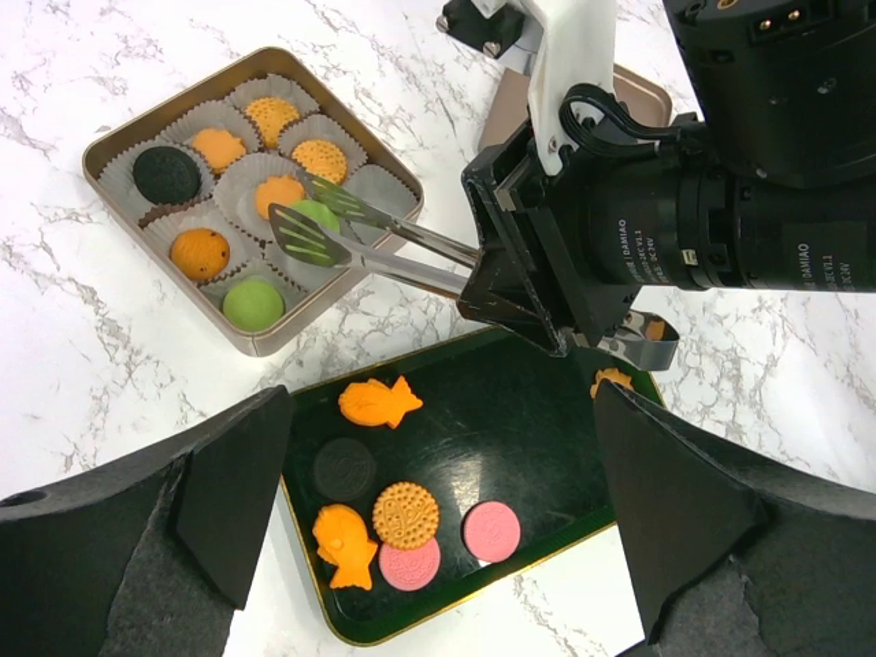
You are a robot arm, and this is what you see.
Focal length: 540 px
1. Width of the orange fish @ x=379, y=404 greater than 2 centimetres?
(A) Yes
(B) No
(A)
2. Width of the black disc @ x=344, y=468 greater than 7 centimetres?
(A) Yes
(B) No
(B)
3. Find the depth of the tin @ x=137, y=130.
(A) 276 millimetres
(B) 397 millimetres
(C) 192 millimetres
(B)
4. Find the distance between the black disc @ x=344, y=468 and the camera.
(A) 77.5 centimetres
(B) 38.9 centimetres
(B)
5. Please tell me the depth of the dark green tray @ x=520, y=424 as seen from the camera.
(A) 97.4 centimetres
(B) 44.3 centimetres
(B)
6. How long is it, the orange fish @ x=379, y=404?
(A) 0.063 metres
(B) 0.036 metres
(A)
